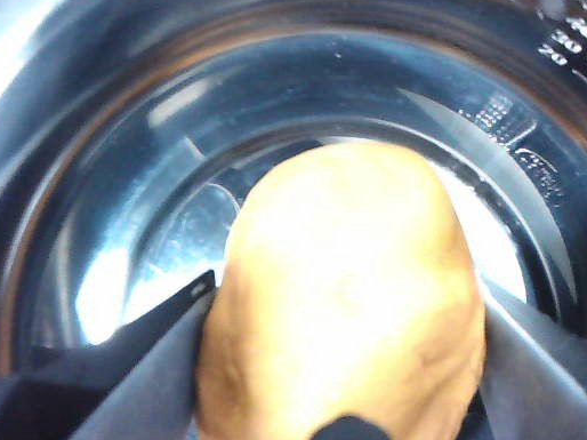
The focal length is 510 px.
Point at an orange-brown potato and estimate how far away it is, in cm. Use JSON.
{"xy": [348, 311], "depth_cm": 8.7}
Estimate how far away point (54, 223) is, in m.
0.149
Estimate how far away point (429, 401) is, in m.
0.091
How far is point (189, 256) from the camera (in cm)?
17.0
